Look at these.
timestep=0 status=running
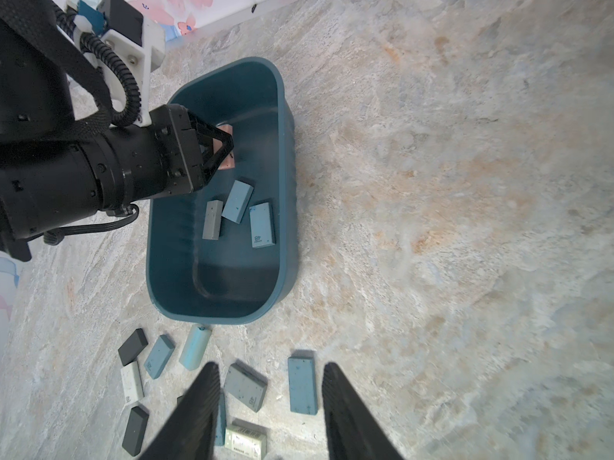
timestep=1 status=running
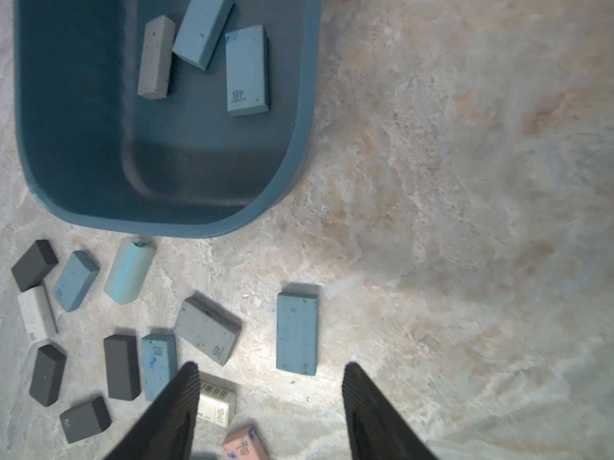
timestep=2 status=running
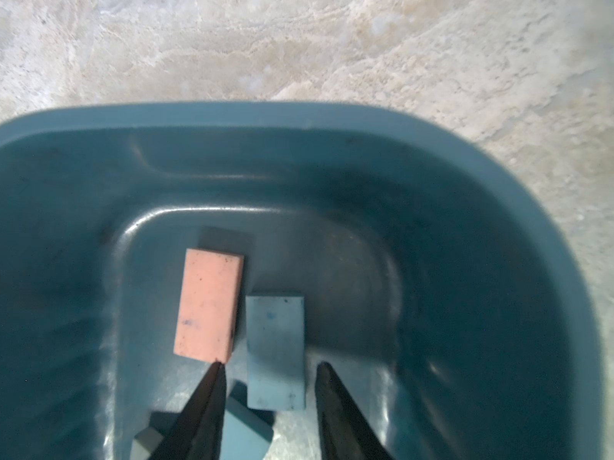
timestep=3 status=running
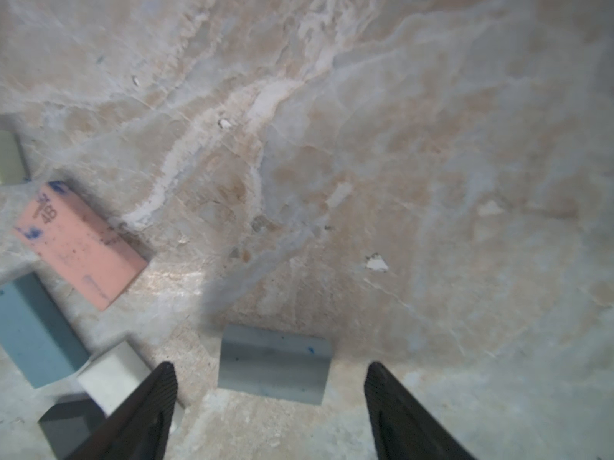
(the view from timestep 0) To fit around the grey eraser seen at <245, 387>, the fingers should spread 2.8 centimeters.
